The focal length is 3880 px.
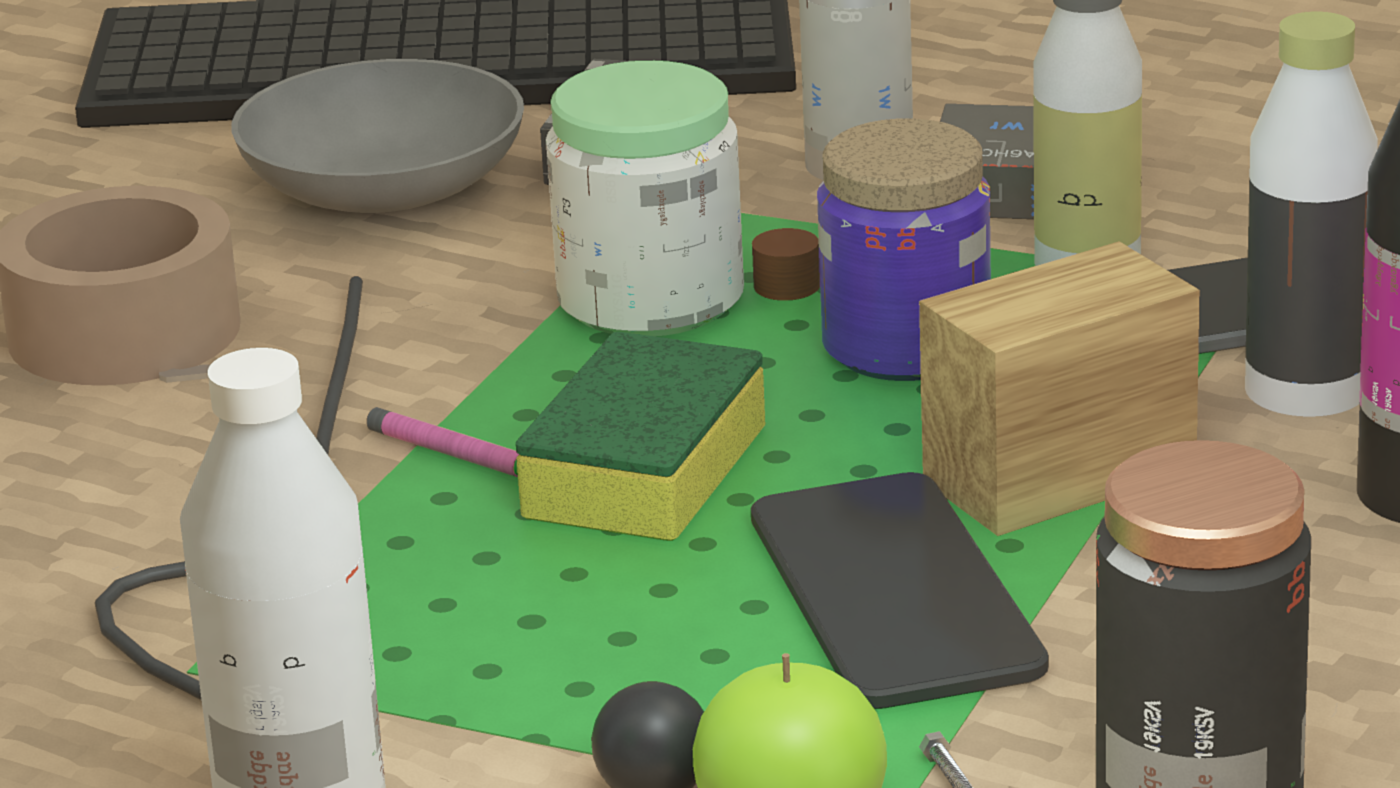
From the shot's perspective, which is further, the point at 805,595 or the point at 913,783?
the point at 805,595

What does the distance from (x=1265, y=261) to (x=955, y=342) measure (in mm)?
152

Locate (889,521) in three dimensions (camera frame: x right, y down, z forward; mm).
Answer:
(74, 50, 1522)

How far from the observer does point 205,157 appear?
1892 mm

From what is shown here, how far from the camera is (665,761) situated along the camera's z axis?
1343 mm

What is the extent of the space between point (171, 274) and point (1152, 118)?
0.50 metres

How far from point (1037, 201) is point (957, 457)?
221 millimetres

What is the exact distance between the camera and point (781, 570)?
1.50 metres

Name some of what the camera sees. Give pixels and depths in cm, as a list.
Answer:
- bottle [278,592]: 129.4 cm

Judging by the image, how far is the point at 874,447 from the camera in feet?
5.23

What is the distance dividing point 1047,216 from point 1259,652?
1.564 ft

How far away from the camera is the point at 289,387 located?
50.52 inches

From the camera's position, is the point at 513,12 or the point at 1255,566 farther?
the point at 513,12

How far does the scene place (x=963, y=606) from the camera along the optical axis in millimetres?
1461

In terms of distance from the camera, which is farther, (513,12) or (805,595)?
(513,12)

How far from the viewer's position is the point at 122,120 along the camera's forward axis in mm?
1927

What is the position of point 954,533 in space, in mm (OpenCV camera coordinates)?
(99, 54, 1511)

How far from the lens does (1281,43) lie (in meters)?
1.55
